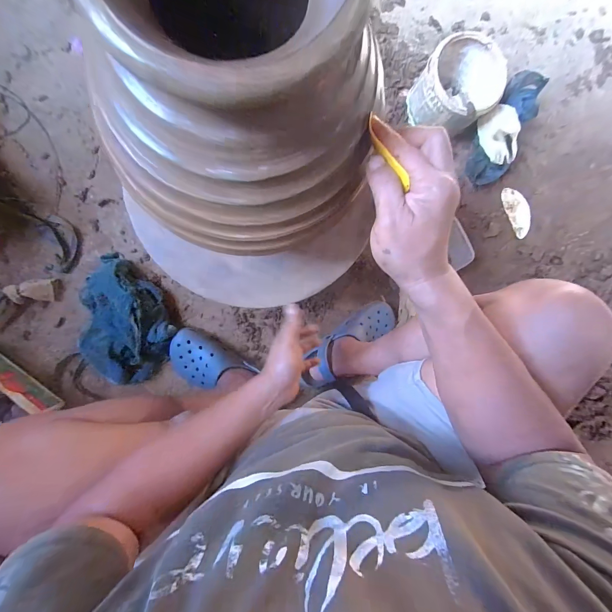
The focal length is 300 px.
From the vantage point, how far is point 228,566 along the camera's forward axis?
0.189m

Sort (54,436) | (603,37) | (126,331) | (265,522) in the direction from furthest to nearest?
1. (603,37)
2. (126,331)
3. (54,436)
4. (265,522)

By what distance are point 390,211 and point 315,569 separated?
260 millimetres

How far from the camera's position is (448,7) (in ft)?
2.584

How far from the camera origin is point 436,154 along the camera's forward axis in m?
0.254

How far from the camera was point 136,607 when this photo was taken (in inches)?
6.98

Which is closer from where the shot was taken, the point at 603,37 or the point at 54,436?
the point at 54,436

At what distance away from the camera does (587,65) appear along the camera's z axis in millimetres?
845

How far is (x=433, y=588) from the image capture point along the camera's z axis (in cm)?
17.4

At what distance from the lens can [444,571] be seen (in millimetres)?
181

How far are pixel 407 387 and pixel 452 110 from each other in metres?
0.617

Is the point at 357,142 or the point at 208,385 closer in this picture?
the point at 357,142

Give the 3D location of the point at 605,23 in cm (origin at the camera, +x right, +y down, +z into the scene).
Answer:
(82.8, -78.4, 83.7)

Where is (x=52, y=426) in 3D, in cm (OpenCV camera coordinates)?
(-30.6, 14.6, 36.5)

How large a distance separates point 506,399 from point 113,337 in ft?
2.362

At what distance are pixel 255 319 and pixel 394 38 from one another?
79.4 centimetres

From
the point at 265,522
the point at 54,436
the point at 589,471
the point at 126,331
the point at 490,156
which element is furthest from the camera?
the point at 490,156

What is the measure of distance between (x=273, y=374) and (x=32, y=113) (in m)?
0.812

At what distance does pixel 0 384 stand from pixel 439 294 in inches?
31.74

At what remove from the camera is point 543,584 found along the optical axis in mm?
162

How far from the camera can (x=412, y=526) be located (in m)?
0.212

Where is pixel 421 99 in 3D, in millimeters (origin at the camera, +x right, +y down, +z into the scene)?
(271, -483, 708)

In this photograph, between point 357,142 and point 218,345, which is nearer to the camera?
point 357,142
